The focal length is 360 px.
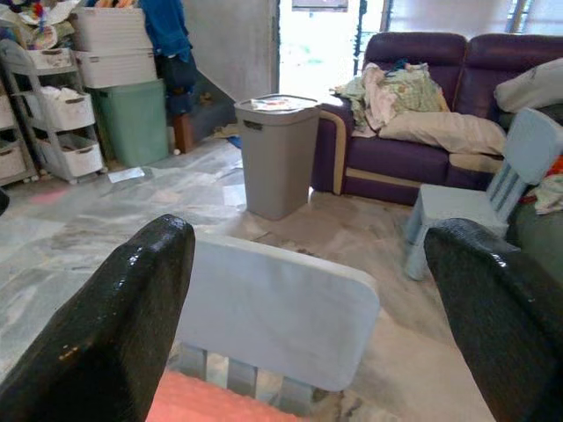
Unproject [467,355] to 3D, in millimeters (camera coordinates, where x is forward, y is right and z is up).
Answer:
(84, 44, -35)

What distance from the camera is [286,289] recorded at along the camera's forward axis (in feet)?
1.63

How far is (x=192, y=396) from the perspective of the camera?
0.50 metres

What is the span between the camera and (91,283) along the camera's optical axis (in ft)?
0.22

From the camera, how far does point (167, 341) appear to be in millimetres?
83

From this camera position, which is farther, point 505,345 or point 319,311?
point 319,311

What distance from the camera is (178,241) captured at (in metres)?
0.09

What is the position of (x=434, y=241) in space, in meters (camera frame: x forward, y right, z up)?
(0.098, 0.042, -0.009)

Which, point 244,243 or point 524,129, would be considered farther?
point 524,129

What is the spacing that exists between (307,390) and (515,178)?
112.0 cm

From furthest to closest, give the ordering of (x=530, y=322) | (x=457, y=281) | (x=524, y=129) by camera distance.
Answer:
(x=524, y=129) > (x=457, y=281) > (x=530, y=322)

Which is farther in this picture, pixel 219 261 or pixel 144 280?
pixel 219 261

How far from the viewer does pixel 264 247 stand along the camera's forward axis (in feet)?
1.69

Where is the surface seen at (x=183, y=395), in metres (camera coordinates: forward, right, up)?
(0.507, -0.136, -0.265)

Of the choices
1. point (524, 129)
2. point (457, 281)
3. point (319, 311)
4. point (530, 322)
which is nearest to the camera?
point (530, 322)

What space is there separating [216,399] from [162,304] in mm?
496

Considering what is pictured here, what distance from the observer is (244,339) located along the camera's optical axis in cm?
54.7

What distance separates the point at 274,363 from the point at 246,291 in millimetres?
121

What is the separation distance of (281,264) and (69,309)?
0.44 metres

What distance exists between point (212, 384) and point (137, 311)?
1.760ft

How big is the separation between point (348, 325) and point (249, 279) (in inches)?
5.94

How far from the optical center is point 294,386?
544 mm

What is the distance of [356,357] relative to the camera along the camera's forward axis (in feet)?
1.60
